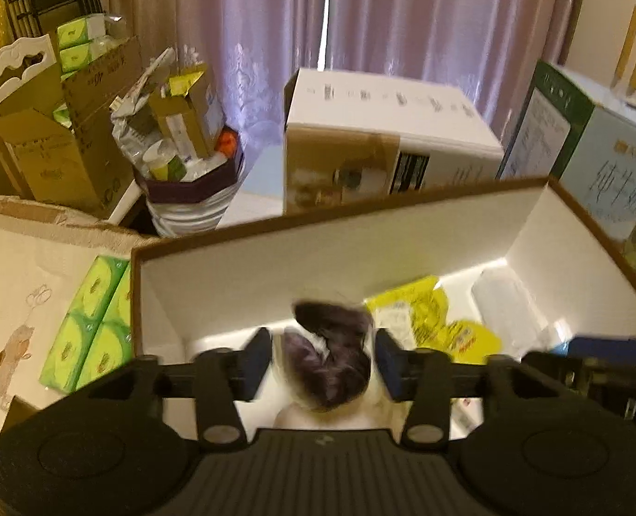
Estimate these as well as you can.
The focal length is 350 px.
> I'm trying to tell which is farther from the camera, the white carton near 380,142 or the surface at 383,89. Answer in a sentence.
Of the white carton near 380,142 and the surface at 383,89, the one with the larger depth is the surface at 383,89.
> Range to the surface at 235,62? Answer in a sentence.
The surface at 235,62 appears at a camera distance of 116 centimeters.
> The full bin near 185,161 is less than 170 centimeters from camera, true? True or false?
True.
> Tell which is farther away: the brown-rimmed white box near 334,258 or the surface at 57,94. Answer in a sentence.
Of the brown-rimmed white box near 334,258 and the surface at 57,94, the one farther from the camera is the surface at 57,94.
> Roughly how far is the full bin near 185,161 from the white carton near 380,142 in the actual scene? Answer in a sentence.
The real-world distance between the full bin near 185,161 and the white carton near 380,142 is approximately 66 centimeters.
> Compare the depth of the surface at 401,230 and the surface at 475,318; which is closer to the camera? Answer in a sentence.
The surface at 401,230 and the surface at 475,318 differ in depth, and the closer of them is the surface at 401,230.
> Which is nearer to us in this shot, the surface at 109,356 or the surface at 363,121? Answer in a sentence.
Of the surface at 109,356 and the surface at 363,121, the one in front from the camera's view is the surface at 363,121.
